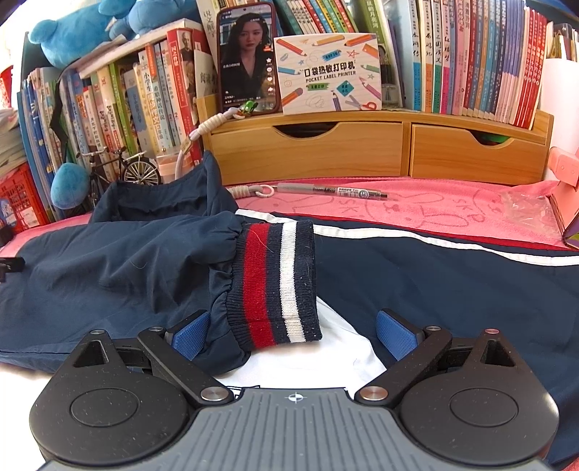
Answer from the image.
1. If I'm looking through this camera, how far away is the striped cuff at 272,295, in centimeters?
About 13.8cm.
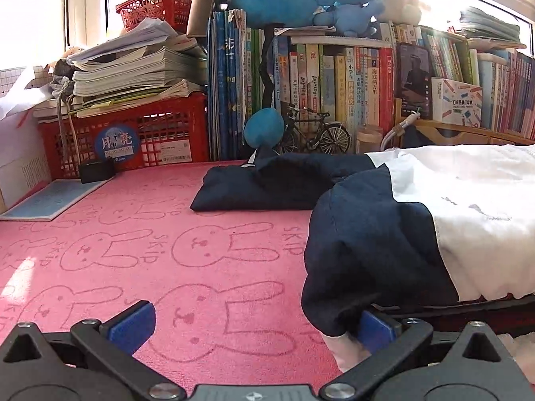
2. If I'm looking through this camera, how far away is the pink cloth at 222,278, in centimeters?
About 24.1cm.
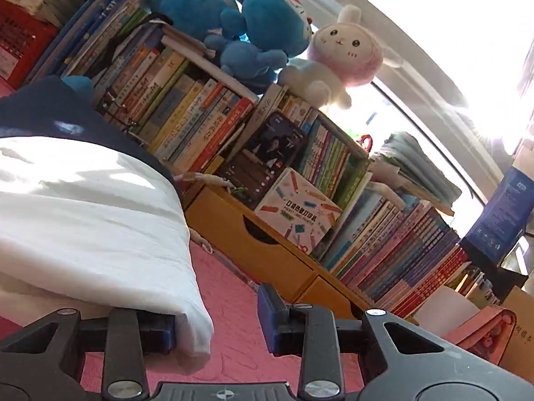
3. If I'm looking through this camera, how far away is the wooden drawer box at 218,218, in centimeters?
About 53.5cm.
